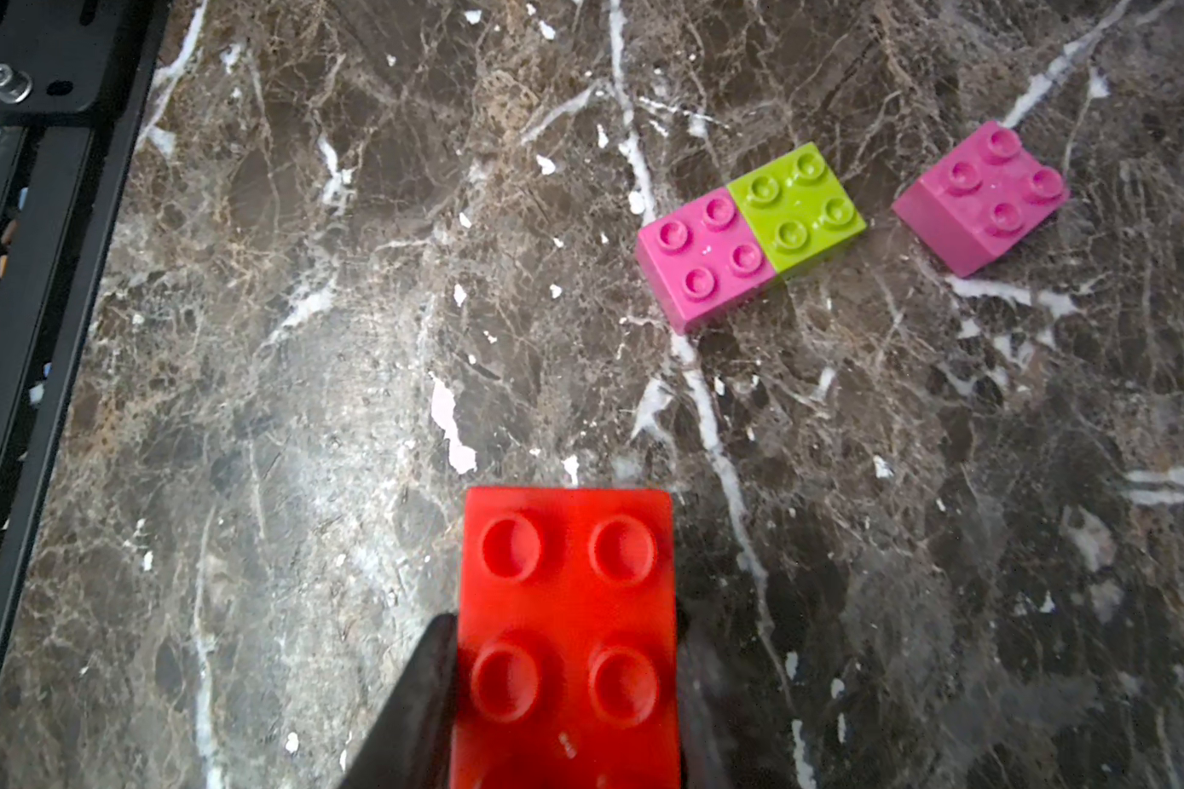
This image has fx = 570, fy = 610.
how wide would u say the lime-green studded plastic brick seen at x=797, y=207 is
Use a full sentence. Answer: The true width of the lime-green studded plastic brick seen at x=797, y=207 is 3.1 cm.
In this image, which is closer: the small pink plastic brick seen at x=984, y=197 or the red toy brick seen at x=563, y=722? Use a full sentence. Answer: For the small pink plastic brick seen at x=984, y=197 versus the red toy brick seen at x=563, y=722, closer to the camera is the red toy brick.
